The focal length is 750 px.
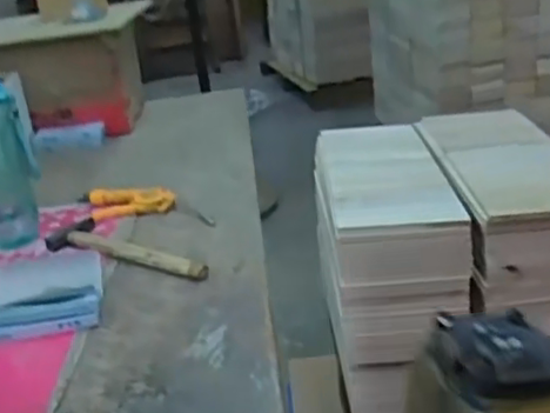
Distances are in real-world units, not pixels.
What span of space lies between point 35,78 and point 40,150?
0.430 feet

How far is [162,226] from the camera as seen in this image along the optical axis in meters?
1.023

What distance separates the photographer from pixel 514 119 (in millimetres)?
758

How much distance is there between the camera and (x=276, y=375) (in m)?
0.655

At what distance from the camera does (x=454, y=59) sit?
7.252 ft

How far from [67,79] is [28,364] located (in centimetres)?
72.4

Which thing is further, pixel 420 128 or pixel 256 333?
pixel 420 128

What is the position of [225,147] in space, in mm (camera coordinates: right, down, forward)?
(-82, -96, 1219)

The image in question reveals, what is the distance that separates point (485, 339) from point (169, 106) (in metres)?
1.236

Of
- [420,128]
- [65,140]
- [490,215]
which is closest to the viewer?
[490,215]

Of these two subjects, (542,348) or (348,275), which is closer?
(542,348)

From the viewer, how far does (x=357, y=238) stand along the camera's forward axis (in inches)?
22.62

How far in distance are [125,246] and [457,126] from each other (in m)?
0.415

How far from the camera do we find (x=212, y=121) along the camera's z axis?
4.291 feet

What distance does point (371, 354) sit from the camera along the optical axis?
61.1cm

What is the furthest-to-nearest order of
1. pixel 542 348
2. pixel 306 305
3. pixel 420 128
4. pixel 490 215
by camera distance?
1. pixel 306 305
2. pixel 420 128
3. pixel 490 215
4. pixel 542 348

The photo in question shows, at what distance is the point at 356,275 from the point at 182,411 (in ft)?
0.614

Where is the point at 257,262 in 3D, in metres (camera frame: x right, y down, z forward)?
(-0.020, 0.065, 0.853)

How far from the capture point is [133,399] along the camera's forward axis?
0.644 meters

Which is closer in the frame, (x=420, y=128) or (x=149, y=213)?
(x=420, y=128)

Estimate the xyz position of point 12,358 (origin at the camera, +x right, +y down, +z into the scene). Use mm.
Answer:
(-261, 151, 731)

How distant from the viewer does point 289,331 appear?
6.597 ft

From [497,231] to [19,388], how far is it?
17.72 inches
